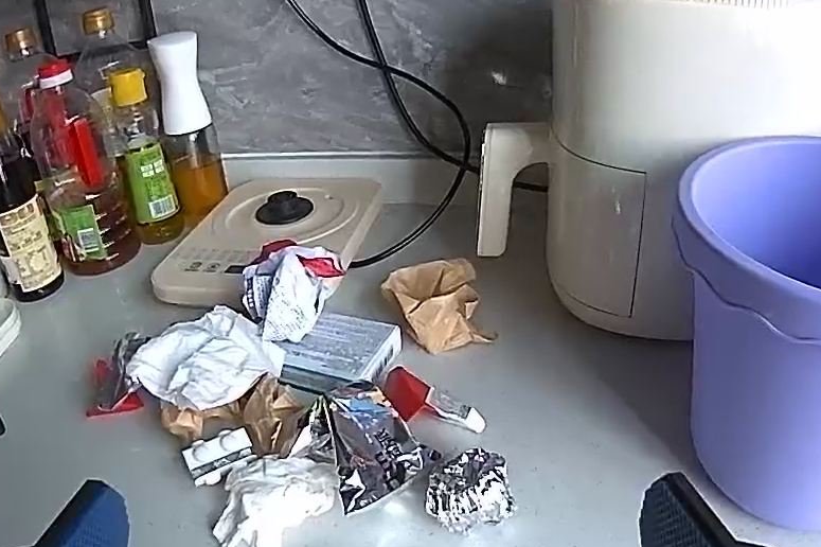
Estimate the foil ball @ x=467, y=490's real width, not how big it looks in the image. Measure in centimeters. Round it. Tell me briefly.
Answer: Probably around 4 centimetres.
Find the depth of the foil ball @ x=467, y=490. Measure in centimeters. Round it. Answer in a sentence.
Answer: The camera is 32 centimetres from the foil ball @ x=467, y=490.
